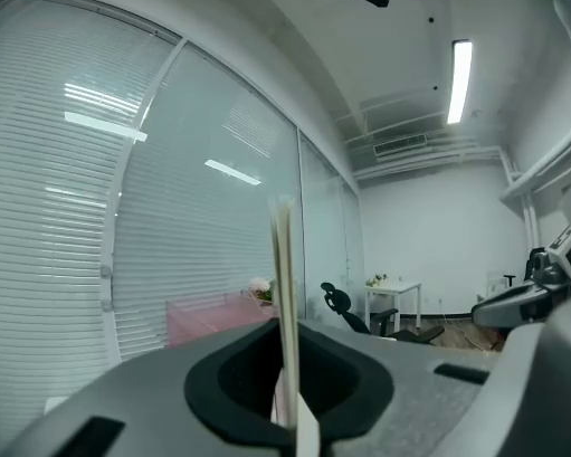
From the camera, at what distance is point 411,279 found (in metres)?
2.761

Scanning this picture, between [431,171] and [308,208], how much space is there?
3410 millimetres

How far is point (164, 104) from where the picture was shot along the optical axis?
523 mm

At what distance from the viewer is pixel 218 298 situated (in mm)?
601

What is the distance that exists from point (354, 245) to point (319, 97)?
7.992ft

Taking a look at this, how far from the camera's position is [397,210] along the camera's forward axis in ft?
10.268

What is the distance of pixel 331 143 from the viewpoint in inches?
90.96

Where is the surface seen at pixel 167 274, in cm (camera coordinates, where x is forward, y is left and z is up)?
(48.7, 40.2, -15.1)

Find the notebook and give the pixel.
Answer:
(285, 292)

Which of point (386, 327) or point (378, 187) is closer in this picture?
point (386, 327)

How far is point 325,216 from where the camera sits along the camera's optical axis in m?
1.707

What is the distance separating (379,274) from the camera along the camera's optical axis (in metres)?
3.084

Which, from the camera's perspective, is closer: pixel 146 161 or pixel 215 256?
pixel 146 161

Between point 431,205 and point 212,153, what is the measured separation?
12.743ft

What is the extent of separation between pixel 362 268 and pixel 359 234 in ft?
2.210

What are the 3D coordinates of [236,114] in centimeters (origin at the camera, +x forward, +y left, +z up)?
(85.4, 27.6, 65.8)

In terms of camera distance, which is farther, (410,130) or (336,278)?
(410,130)

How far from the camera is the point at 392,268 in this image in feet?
9.774
